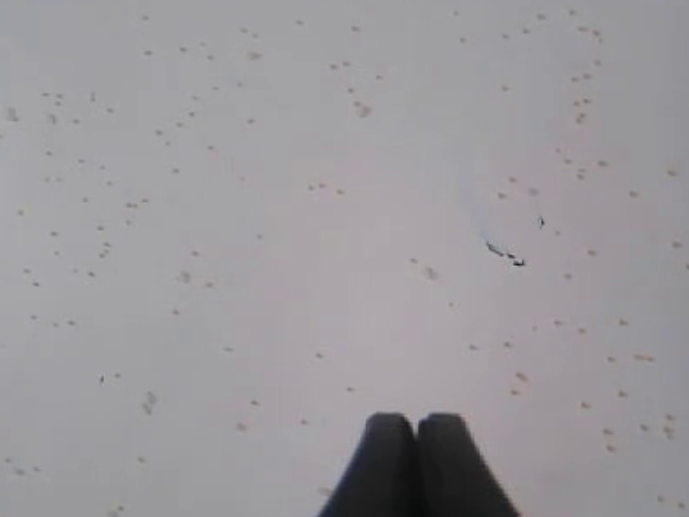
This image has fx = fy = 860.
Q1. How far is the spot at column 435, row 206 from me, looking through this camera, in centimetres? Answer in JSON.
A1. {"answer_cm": 30.3}

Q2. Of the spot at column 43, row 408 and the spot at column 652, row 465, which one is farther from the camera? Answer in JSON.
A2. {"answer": "spot at column 43, row 408"}

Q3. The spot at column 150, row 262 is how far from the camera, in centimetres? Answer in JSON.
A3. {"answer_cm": 34.4}

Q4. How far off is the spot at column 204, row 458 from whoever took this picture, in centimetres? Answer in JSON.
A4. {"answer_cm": 32.9}

